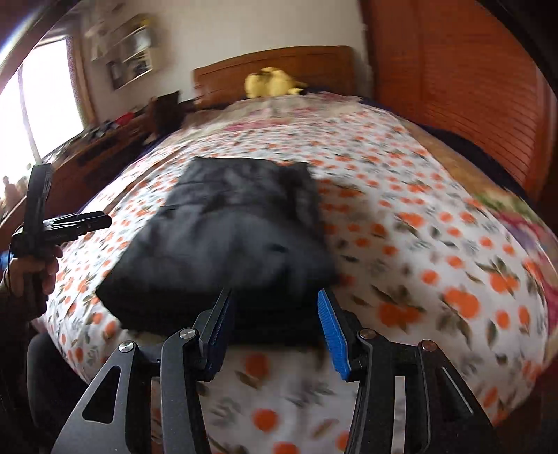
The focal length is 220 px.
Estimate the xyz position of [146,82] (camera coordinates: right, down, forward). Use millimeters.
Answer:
(-1402, -1635, 1498)

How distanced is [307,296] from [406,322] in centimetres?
9.7

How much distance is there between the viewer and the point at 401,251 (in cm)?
20.9

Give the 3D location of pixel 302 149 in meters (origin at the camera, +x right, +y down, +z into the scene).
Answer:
(0.060, -0.217, 0.506)

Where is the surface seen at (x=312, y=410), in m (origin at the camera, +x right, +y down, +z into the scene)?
(0.024, 0.121, 0.112)

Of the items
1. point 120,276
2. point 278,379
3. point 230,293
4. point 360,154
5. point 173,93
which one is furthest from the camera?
point 173,93

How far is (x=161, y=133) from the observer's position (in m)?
1.272

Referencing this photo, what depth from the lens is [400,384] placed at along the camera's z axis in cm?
11.3

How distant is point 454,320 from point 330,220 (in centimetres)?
19.1

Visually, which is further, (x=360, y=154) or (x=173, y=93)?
(x=173, y=93)

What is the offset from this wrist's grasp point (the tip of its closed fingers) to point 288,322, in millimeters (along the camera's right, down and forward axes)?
(7, 29, 26)

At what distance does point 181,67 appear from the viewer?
1.453 metres

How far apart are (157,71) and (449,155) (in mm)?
2424

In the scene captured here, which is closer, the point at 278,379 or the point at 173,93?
the point at 278,379

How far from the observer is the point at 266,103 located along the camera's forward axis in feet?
4.323

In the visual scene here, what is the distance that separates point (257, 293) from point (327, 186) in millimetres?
240

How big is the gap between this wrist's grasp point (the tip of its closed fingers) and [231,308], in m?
0.041

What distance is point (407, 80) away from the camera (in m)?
0.686

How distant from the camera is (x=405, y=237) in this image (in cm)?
21.9

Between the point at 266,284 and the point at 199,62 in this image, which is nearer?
the point at 266,284

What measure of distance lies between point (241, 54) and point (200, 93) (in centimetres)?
52.6

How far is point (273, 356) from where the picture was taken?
0.494 feet

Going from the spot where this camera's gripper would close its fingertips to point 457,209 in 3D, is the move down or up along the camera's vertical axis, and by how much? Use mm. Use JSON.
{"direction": "up", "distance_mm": 72}

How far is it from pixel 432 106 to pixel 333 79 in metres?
1.223

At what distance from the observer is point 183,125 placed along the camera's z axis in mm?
1324

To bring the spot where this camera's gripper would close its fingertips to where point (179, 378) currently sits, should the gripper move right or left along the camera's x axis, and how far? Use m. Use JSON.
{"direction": "left", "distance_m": 0.031}

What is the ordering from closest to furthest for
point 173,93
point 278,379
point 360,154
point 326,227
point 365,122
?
point 278,379
point 326,227
point 360,154
point 365,122
point 173,93
